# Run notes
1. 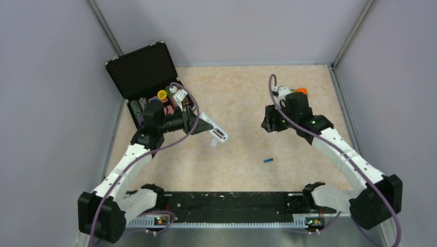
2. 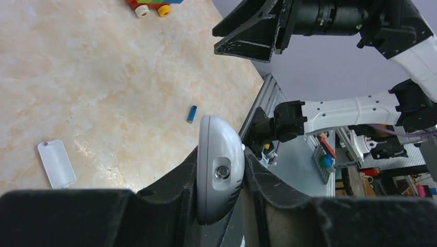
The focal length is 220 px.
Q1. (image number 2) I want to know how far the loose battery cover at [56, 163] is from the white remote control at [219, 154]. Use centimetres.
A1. Around 28.3 cm.

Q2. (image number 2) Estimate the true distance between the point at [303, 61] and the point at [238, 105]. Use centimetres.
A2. Around 32.7 cm.

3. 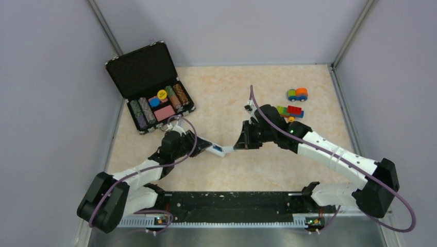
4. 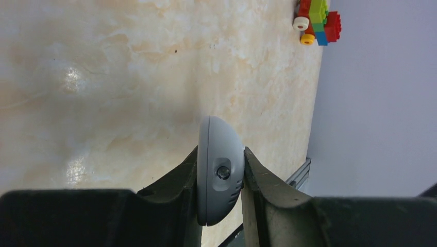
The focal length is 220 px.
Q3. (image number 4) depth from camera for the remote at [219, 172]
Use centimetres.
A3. Around 9.4 cm.

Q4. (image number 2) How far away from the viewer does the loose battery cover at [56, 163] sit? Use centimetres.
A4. Around 27.6 cm.

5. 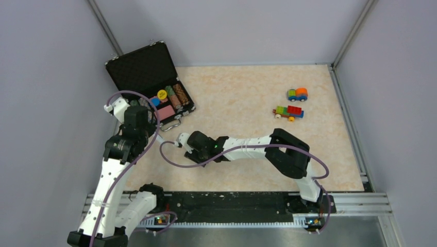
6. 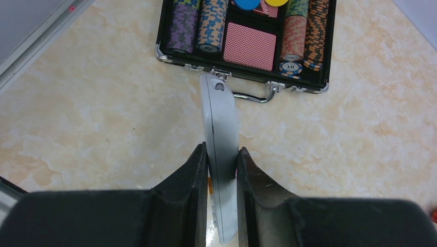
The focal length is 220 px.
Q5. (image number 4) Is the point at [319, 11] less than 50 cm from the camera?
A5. Yes.

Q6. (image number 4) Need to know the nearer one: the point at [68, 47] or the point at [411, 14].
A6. The point at [68, 47].

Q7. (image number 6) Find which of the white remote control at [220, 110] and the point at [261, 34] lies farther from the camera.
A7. The point at [261, 34].

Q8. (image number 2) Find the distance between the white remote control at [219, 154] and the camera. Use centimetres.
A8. Around 8.6 cm.

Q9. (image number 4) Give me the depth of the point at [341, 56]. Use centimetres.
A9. Around 71.5 cm.

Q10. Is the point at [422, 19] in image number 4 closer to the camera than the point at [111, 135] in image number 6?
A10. No.

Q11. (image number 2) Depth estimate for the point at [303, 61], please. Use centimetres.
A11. Around 77.5 cm.

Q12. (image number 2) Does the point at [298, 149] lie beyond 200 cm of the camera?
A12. No.

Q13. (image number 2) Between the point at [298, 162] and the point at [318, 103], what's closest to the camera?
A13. The point at [318, 103].

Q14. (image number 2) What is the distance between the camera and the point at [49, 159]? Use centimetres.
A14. Around 27.1 cm.

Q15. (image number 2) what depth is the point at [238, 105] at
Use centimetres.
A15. Around 62.9 cm.

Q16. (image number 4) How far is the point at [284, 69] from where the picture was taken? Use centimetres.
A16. Around 42.2 cm.

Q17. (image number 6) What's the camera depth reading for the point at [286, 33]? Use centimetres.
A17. Around 37.7 cm.

